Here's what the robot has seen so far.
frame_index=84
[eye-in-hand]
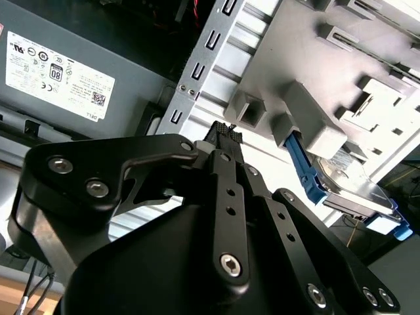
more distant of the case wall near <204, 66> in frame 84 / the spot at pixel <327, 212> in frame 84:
The spot at pixel <327, 212> in frame 84.
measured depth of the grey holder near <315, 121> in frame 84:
245 millimeters.
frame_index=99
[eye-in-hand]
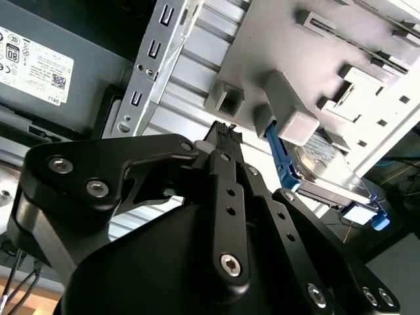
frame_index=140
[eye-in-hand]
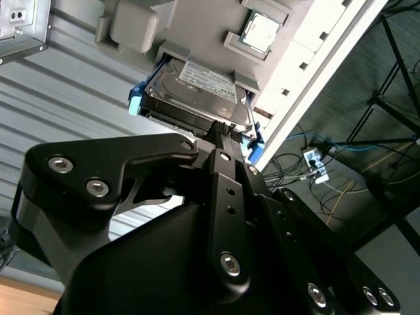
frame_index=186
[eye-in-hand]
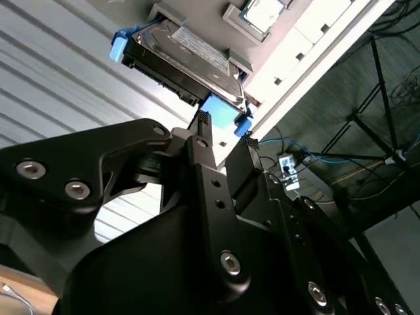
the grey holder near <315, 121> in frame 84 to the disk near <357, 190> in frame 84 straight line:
91 millimeters.
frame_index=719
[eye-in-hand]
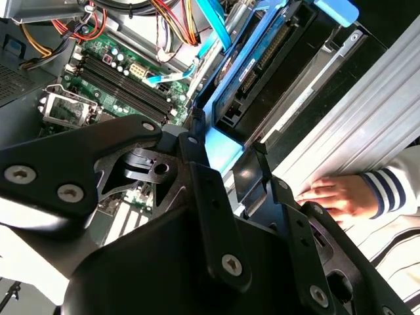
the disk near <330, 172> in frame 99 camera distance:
273 millimeters.
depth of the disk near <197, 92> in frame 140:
236 millimeters.
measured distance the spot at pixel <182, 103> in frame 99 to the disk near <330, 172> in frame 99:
214 millimeters.
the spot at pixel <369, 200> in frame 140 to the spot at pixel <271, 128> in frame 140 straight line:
1350 millimeters.
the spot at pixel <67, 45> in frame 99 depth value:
184 millimeters.
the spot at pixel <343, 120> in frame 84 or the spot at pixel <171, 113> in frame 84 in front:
The spot at pixel <171, 113> in frame 84.
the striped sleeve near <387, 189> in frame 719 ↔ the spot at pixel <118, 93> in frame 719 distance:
458 millimeters.
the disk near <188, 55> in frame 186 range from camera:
207 millimeters.
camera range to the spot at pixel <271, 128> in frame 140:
382 millimeters.
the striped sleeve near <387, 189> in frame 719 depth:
432 millimeters.
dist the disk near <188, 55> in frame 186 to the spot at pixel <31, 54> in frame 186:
253 millimeters.
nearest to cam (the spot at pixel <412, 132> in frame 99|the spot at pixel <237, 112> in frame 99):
The spot at pixel <237, 112> in frame 99.
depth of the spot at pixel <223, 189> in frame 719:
90 millimeters.
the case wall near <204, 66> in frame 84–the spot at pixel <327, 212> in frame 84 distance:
406 millimeters.
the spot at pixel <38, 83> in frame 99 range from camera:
200 millimeters.
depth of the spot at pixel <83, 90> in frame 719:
374 millimeters.
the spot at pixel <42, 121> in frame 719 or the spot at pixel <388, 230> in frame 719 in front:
The spot at pixel <42, 121> in frame 719.
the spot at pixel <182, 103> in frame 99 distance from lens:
370 millimeters.
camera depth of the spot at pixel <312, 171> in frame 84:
270 millimeters.
